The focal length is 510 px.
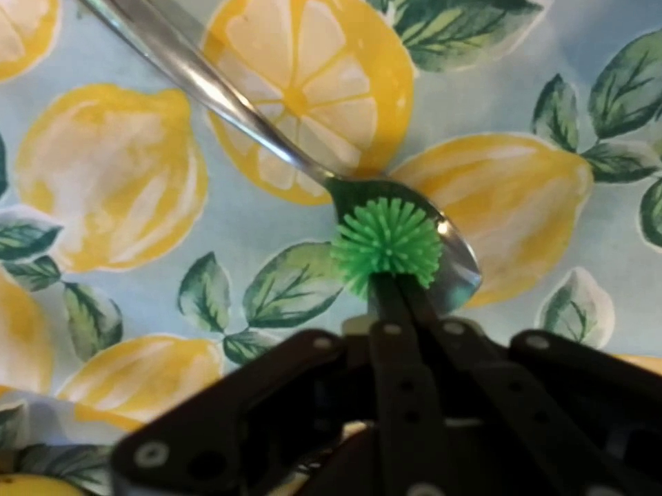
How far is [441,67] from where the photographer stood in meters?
0.179

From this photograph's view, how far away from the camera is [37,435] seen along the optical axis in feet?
0.784

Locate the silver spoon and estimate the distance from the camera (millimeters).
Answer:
(458,264), 184 millimeters

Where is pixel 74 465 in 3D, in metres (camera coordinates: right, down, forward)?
(-0.130, 0.110, 0.249)

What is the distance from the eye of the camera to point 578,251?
0.642 ft

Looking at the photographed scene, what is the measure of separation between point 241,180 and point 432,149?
0.073m

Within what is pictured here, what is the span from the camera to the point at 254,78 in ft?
0.583

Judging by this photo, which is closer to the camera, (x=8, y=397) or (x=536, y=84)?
(x=536, y=84)

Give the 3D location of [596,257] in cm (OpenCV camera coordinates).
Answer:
(9.9, 0.4, 19.6)

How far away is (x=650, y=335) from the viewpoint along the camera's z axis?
205mm

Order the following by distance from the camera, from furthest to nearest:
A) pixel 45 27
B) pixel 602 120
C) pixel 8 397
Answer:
pixel 8 397
pixel 602 120
pixel 45 27

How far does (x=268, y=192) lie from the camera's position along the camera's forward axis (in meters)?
0.196

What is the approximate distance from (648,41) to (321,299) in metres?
0.150

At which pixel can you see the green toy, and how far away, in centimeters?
(389, 242), 17.1 centimeters

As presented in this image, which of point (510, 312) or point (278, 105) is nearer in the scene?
point (278, 105)

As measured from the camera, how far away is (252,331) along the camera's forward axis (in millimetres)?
224

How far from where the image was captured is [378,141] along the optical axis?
0.623 feet

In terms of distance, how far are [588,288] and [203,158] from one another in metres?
0.154

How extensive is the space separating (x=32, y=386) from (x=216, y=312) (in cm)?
8.3
